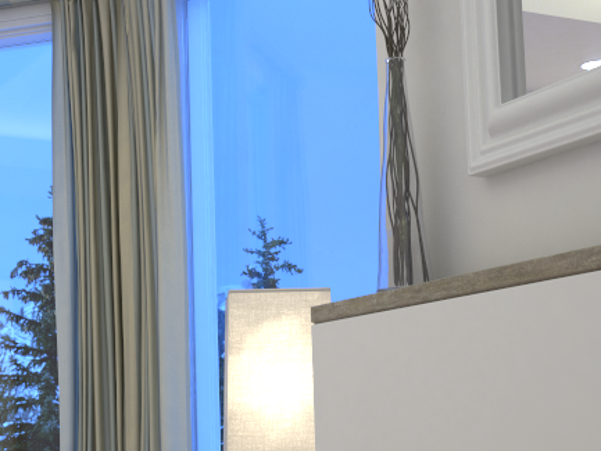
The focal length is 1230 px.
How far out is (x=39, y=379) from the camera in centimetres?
388

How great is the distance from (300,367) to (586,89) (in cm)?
88

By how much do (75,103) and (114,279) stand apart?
1.91ft

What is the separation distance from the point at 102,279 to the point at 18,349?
0.40m

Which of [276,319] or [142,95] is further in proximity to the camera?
[142,95]

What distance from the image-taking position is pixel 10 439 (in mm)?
3872

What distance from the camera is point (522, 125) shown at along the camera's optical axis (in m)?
1.66

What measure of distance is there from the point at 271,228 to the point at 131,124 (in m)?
0.75

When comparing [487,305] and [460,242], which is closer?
[487,305]

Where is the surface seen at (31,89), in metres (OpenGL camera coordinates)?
(-0.89, 0.45, -4.05)

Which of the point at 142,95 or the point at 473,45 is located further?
the point at 142,95

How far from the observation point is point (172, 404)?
3.41 m

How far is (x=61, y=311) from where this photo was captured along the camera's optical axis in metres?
3.76

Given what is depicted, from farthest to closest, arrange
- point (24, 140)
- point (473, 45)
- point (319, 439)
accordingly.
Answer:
point (24, 140), point (319, 439), point (473, 45)

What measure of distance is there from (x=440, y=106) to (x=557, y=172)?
28 cm

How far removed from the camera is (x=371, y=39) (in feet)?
9.45

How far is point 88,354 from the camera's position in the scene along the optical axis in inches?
147

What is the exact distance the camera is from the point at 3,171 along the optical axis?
403 cm

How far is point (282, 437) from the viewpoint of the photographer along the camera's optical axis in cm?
220

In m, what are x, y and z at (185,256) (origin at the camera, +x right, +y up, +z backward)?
(-0.33, -0.09, -3.48)

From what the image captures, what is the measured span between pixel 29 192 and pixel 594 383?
9.44 ft

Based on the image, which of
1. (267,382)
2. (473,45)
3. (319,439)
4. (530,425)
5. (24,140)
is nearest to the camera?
(530,425)

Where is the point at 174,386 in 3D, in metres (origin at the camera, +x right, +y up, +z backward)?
(-0.35, -0.45, -3.42)
